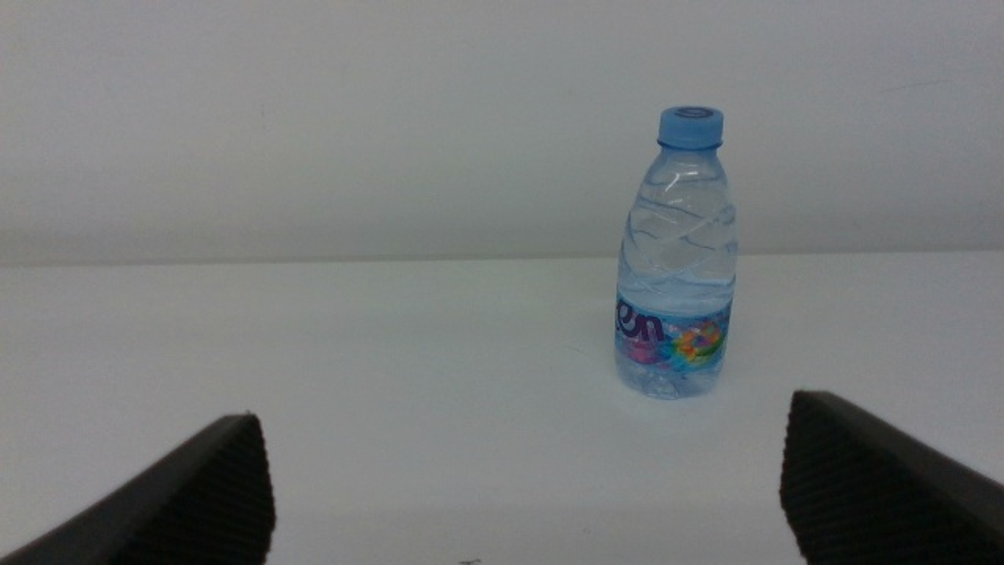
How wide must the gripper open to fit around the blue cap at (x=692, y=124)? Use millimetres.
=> 31
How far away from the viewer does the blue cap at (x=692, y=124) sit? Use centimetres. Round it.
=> 35
